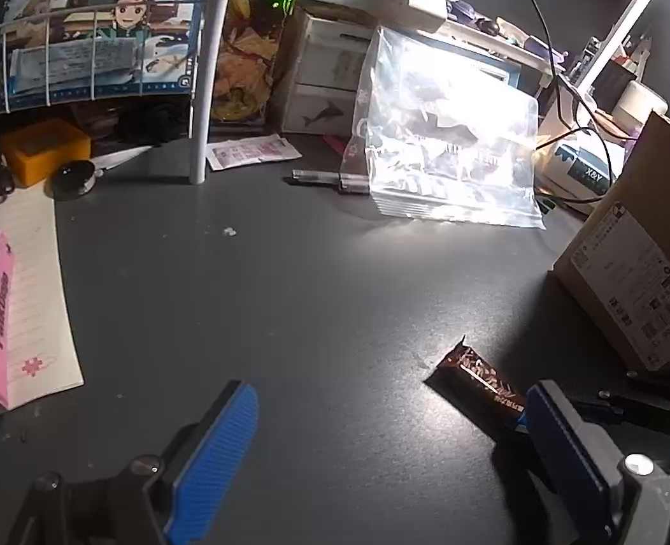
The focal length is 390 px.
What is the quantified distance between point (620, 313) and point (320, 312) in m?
0.25

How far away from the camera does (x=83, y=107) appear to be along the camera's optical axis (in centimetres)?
29.4

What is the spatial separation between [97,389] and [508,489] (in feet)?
0.74

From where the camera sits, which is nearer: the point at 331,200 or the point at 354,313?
the point at 354,313

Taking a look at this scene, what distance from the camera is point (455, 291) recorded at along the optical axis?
0.28 m

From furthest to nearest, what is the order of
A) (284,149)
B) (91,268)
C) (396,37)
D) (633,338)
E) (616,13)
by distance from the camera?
(616,13)
(284,149)
(396,37)
(633,338)
(91,268)

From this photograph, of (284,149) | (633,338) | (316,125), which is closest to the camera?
(633,338)

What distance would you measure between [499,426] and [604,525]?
6.38 inches

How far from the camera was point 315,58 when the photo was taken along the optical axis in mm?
334

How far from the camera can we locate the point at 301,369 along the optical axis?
0.21 m

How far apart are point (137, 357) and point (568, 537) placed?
0.852ft

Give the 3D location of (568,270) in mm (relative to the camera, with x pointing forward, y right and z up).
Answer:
(310, 211, 2)

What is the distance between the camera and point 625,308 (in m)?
0.26

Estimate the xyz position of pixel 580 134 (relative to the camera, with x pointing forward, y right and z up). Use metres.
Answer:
(0.430, 0.326, 0.192)

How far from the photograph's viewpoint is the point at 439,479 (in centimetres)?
17.6

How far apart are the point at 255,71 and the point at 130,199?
166 millimetres

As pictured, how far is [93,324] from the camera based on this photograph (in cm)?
19.3

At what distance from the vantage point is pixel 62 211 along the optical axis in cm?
24.3

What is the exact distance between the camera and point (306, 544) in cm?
14.3

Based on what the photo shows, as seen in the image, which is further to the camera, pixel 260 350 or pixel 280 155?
pixel 280 155

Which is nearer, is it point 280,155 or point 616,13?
point 280,155

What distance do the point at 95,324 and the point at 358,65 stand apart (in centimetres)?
32.1

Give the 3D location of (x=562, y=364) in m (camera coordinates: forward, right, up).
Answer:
(0.249, 0.167, -0.069)
